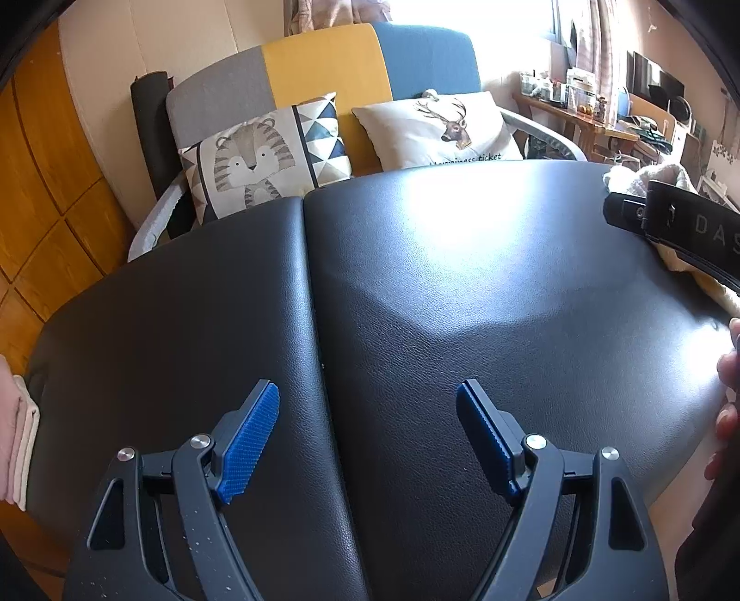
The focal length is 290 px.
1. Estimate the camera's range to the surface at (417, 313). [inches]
approx. 10 in
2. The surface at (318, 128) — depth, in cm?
approx. 68 cm
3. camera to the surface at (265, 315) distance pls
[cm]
approx. 27 cm
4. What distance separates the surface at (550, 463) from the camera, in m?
approx. 0.06 m
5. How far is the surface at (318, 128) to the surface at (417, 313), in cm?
approx. 69 cm
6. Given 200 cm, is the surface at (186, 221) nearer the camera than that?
yes
